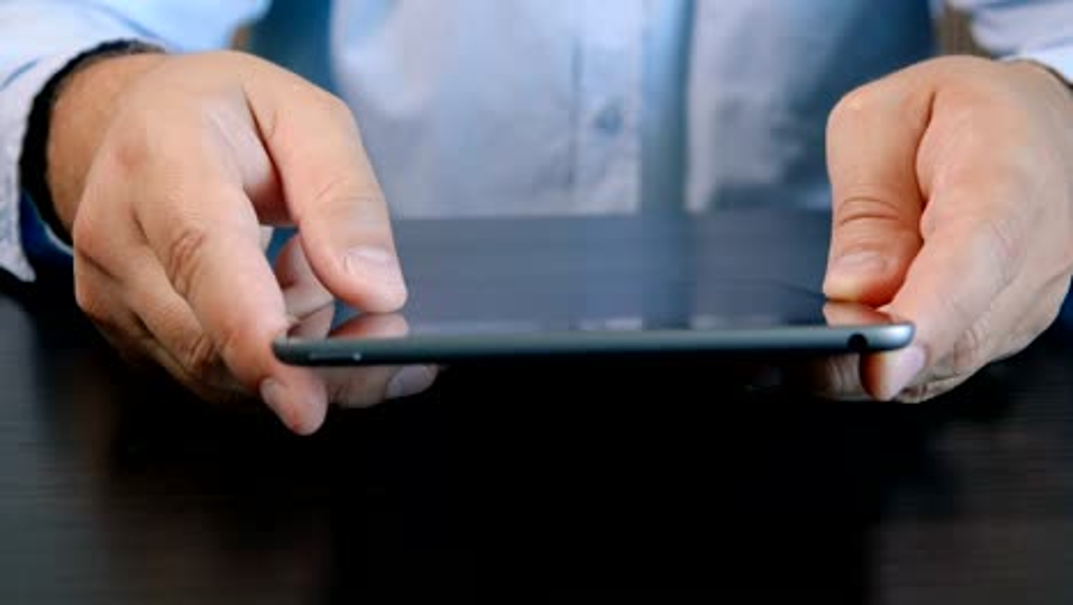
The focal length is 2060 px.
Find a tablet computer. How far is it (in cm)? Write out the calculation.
Position in the image: (604, 294)
Edge pixels: (273, 344), (911, 326)
Apparent size = √((911 − 273)² + (344 − 326)²) = 638 px
True size ≈ 16.8 cm
Depth = focal length × true size ÷ apparent size = 2060 × 16.8 ÷ 638 = 54.2 cm
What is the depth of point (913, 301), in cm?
49.8
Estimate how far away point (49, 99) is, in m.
0.728
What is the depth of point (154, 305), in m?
0.555
